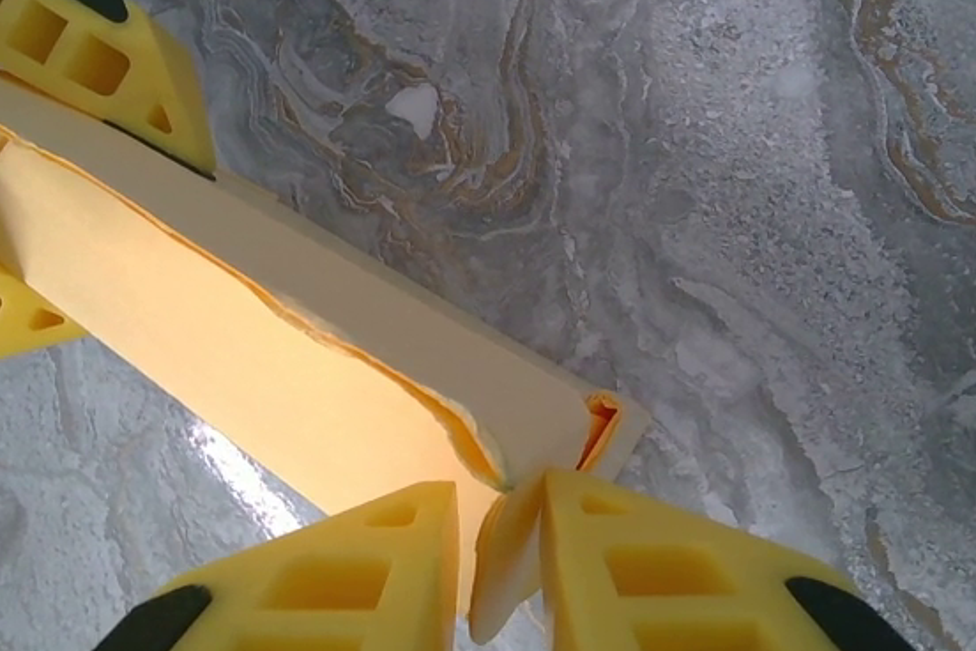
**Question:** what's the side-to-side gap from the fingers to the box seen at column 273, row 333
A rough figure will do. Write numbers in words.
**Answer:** four centimetres left

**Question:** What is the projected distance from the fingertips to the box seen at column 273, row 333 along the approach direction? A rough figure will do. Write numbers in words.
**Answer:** three centimetres

